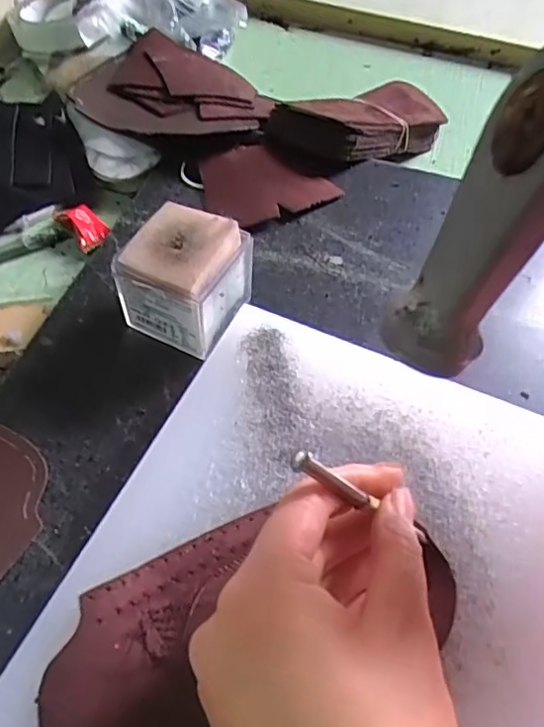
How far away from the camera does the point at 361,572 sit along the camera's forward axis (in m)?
0.217

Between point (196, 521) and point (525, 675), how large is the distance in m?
0.139

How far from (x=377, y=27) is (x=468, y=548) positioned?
0.519m

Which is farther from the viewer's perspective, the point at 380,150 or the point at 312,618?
the point at 380,150

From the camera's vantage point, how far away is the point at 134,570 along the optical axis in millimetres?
227

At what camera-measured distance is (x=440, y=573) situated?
231 mm

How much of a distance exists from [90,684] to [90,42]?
48.9 cm

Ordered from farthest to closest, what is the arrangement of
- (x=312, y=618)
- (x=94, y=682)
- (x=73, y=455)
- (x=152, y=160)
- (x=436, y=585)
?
(x=152, y=160), (x=73, y=455), (x=436, y=585), (x=94, y=682), (x=312, y=618)

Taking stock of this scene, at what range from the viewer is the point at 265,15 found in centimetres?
59.6

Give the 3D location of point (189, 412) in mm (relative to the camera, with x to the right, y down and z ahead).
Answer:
(-39, 23, 271)

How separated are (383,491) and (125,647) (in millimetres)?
111

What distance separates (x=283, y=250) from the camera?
37.8 centimetres

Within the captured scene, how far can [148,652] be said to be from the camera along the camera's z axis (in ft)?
0.691

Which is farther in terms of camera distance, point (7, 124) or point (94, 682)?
point (7, 124)

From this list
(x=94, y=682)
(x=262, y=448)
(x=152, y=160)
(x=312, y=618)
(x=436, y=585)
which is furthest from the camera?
(x=152, y=160)

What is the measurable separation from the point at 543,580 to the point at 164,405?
19.5 cm

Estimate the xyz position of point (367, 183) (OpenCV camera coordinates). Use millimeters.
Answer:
(70, -131, 417)

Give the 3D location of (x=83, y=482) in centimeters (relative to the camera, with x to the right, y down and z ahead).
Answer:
(-9.3, 5.9, 28.2)

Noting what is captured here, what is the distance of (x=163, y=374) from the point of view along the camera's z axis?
12.60 inches

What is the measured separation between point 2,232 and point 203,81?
0.197 metres

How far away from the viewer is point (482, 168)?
0.130 m

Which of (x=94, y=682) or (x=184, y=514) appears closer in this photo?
(x=94, y=682)

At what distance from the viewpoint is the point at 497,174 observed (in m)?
0.127
